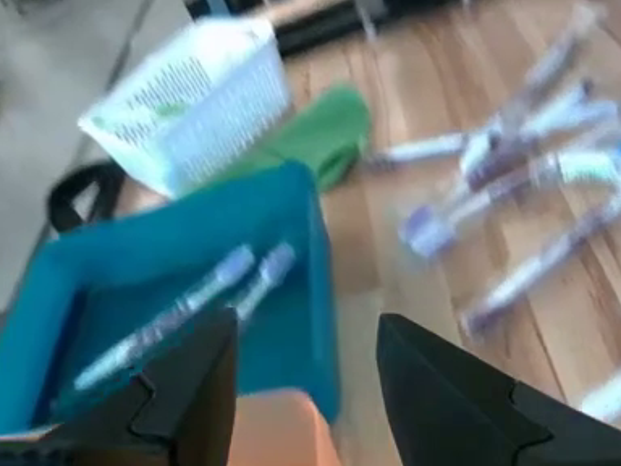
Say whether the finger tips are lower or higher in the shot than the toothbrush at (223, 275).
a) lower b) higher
a
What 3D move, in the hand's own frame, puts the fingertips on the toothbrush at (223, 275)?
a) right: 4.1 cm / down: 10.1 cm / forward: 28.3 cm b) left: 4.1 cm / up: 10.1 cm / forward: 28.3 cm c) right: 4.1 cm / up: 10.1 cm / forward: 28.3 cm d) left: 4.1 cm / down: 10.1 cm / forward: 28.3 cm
d
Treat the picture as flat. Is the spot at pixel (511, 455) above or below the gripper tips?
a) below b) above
a
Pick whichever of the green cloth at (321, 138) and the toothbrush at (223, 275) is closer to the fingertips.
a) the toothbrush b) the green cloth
a
